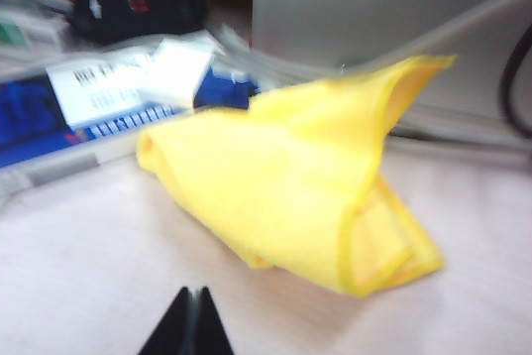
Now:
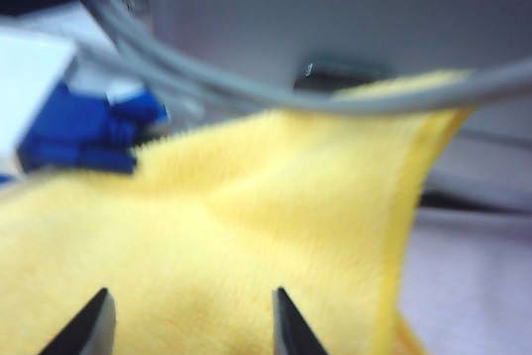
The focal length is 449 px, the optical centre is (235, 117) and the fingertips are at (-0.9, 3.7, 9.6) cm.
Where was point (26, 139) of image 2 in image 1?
[199, 89]
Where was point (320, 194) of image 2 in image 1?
[340, 116]
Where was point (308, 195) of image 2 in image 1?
[334, 117]
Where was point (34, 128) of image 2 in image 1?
[202, 84]
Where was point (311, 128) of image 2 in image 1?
[337, 87]
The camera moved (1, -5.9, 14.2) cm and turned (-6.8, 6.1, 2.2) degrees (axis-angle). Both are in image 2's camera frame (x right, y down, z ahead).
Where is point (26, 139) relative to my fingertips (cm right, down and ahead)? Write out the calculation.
Same point in image 1: (199, 89)
Lens distortion: small
With the camera's turn undone = (199, 89) rotated by (6.8, -6.1, -2.2) degrees = (147, 36)
Disparity in x = 147 − 26 = 121 px
Pixels from centre = 147 − 235 = -88 px
Depth = (focal length × move right − pixels from centre × move ahead) / disparity = (449 × 1 − (-88) × 14.2) / 121 = (449 − (-1249.6)) / 121 = 1698.6 / 121 = 14.0 cm
Right of the camera = (x − centre x) × depth / focal length = (26 − 235) × 14.0 / 449 = -6.5 cm
Down from the camera = (y − centre y) × depth / focal length = (139 − 117) × 14.0 / 449 = 0.7 cm
Offset = (right, down, depth) − fingertips = (-6.5, 0.7, 14.0) − (-0.9, 3.7, 9.6) = (-5.6, -3.0, 4.4) cm
Between the fingers? no
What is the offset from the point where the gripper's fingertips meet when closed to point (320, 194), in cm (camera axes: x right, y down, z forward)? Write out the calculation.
Same point in image 1: (340, 116)
Lens distortion: small
With the camera's turn undone = (340, 116) rotated by (6.8, -6.1, -2.2) degrees = (290, 60)
Disparity in y = 60 − 194 = -134 px
Pixels from centre = 60 − 117 = -57 px
Depth = (focal length × move down − pixels from centre × move ahead) / disparity = (449 × (-5.9) − (-57) × 14.2) / (-134) = (-2649.1 − (-809.4)) / (-134) = -1839.7 / (-134) = 13.7 cm
Right of the camera = (x − centre x) × depth / focal length = (320 − 235) × 13.7 / 449 = 2.6 cm
Down from the camera = (y − centre y) × depth / focal length = (194 − 117) × 13.7 / 449 = 2.3 cm
Offset = (right, down, depth) − fingertips = (2.6, 2.3, 13.7) − (-0.9, 3.7, 9.6) = (3.5, -1.4, 4.1) cm
Between the fingers? no
